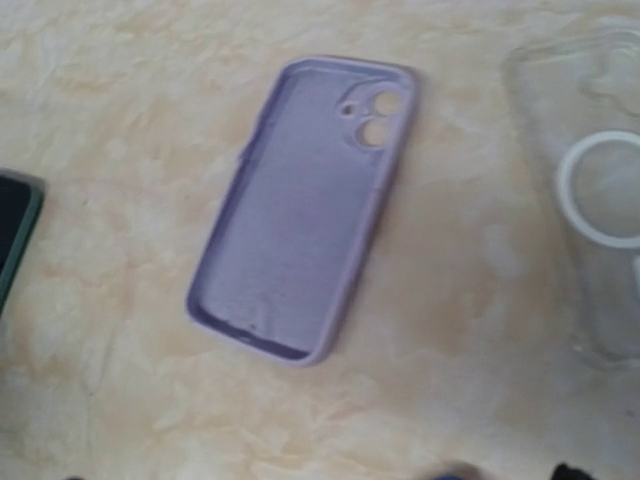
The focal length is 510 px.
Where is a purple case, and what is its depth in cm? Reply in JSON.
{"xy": [276, 274], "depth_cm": 24.0}
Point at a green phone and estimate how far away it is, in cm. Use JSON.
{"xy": [21, 190], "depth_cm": 30.3}
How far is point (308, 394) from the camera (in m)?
0.219
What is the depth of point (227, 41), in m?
0.297
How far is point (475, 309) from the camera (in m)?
0.208
